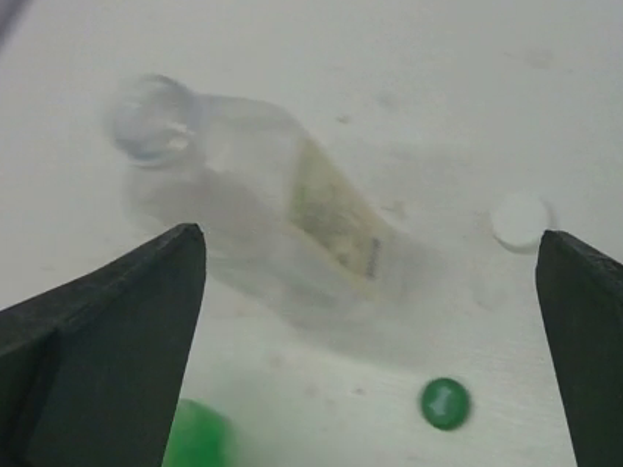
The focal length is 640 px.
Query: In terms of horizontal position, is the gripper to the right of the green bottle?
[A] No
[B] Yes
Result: [B]
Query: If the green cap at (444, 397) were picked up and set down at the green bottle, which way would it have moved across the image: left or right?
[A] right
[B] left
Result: [B]
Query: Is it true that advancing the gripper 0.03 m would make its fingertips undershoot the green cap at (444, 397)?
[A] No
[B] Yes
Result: [B]
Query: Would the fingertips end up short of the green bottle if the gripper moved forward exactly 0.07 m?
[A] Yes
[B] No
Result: [B]
